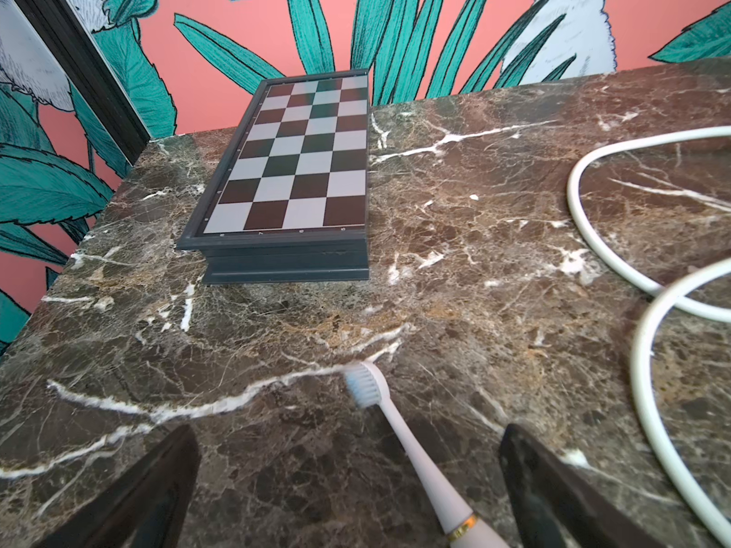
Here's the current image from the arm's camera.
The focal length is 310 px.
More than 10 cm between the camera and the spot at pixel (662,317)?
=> yes
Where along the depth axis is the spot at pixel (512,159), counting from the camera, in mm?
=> Looks like 280 mm.
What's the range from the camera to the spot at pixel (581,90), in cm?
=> The spot at pixel (581,90) sits about 33.9 cm away.
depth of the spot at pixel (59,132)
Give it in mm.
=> Maybe 300 mm.
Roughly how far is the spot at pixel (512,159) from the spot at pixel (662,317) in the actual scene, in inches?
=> That's roughly 6.2 in.
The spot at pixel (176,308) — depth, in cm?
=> It's about 21.4 cm away.
